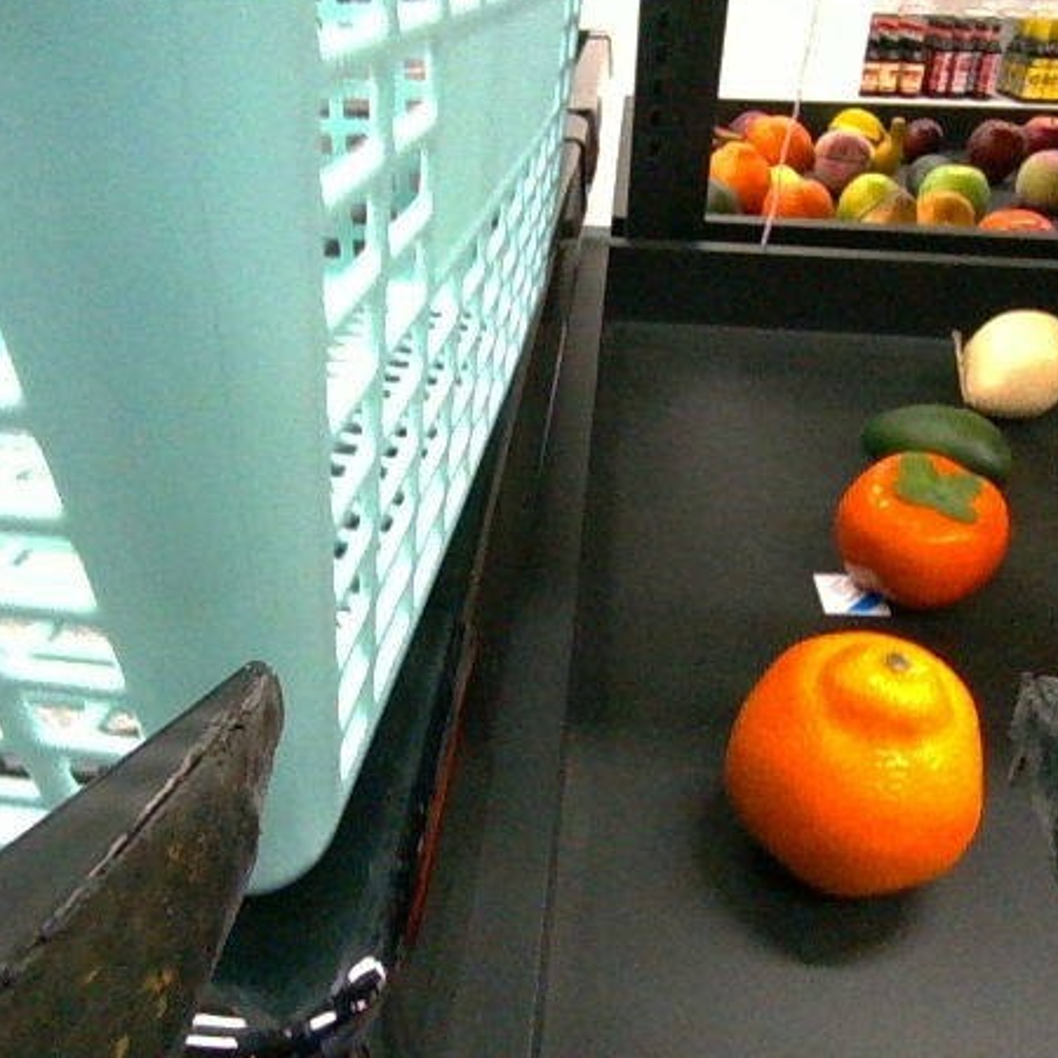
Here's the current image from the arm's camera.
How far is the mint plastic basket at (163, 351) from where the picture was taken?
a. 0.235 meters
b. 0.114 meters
b
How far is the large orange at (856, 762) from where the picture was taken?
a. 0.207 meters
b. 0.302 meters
b
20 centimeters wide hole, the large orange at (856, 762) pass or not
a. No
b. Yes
b
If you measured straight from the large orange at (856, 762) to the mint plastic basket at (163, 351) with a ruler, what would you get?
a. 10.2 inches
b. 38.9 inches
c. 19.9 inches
a
